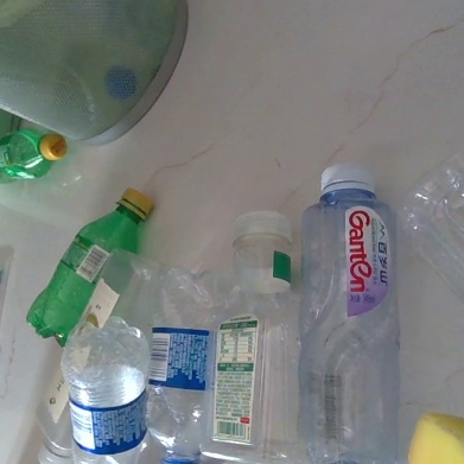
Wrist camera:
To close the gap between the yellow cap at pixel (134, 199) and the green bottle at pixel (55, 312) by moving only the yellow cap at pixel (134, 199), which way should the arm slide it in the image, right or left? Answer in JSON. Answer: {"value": "left"}
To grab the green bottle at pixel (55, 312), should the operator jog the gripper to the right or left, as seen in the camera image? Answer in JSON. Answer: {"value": "left"}
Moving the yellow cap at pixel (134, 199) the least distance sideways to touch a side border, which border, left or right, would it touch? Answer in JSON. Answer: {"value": "left"}
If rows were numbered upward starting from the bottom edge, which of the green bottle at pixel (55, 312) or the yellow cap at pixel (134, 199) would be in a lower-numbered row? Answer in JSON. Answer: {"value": "the green bottle"}
